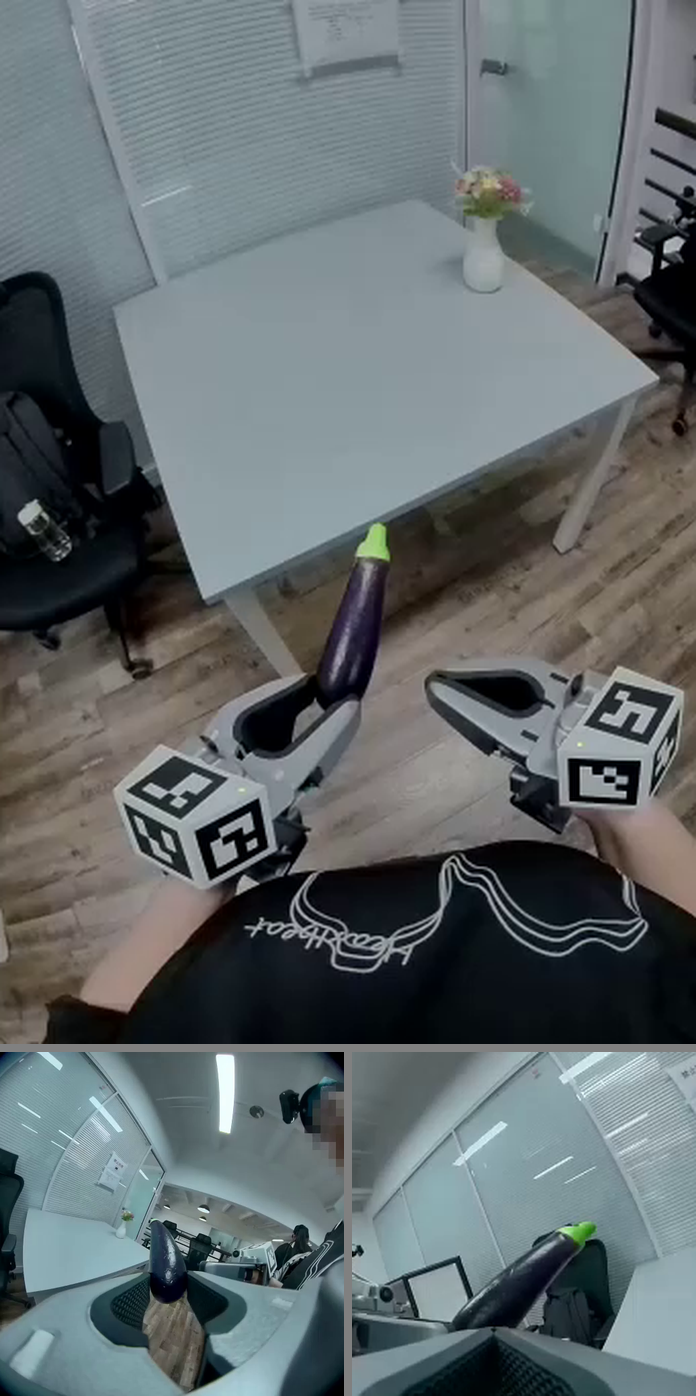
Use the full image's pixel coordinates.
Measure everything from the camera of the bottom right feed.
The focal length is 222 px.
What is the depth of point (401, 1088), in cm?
270.2
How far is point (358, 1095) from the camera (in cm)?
258.7
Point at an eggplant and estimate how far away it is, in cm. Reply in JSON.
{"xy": [525, 1278], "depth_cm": 15.7}
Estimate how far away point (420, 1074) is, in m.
2.436
